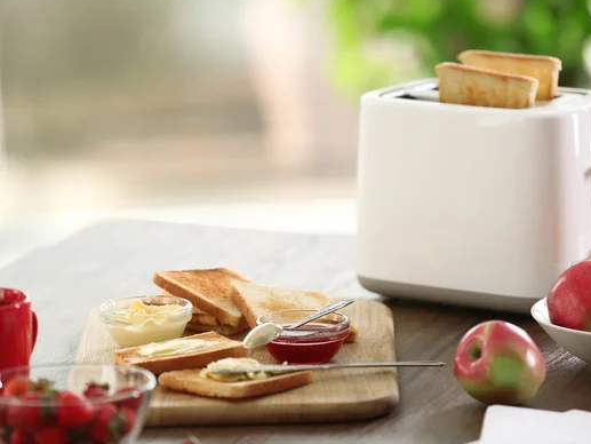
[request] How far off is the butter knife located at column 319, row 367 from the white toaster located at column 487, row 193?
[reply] 0.29 m
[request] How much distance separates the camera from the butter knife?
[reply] 1.40 m
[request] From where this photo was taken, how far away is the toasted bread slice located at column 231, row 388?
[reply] 1.35 m
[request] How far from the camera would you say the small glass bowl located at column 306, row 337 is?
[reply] 1.43 m
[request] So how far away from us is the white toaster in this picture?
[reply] 1.58 m
